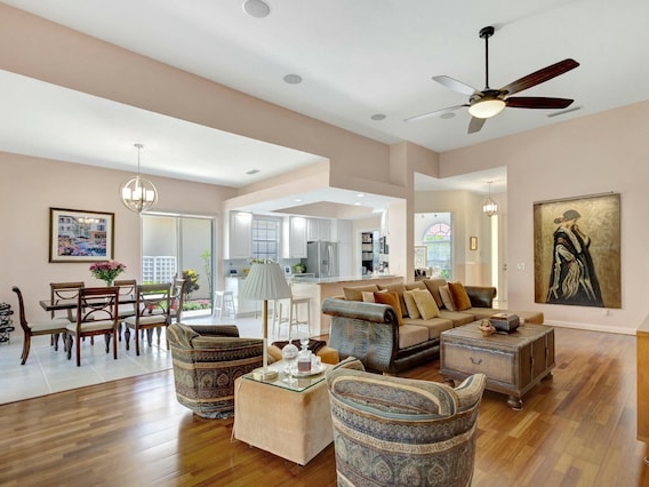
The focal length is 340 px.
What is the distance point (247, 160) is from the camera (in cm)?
594

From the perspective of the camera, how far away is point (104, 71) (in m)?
3.68

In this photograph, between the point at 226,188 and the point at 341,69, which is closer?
the point at 341,69

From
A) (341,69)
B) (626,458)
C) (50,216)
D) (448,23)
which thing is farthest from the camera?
(50,216)

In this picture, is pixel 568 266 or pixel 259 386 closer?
pixel 259 386

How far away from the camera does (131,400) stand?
3271mm

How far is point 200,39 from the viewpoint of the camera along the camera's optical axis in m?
3.61

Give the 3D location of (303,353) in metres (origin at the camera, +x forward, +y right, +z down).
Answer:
(2.51, -0.15, 0.80)

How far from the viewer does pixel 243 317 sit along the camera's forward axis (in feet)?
25.1

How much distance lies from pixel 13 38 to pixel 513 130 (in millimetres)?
7203

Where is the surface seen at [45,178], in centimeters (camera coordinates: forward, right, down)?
(593, -467, -108)

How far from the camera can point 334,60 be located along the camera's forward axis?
404cm

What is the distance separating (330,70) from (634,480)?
4.57 metres

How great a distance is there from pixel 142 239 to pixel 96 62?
13.3 feet

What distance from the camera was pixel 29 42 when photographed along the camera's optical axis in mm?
3272

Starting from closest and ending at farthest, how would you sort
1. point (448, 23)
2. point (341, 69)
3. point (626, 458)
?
point (626, 458)
point (448, 23)
point (341, 69)

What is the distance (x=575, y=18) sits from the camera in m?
3.36

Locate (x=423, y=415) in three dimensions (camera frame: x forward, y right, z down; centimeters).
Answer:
(146, 42, 73)

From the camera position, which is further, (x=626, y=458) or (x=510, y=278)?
(x=510, y=278)

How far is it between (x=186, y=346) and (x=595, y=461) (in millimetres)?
2960

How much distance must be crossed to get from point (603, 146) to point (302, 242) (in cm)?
672

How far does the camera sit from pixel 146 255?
725 centimetres

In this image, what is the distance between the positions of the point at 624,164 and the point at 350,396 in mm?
6451
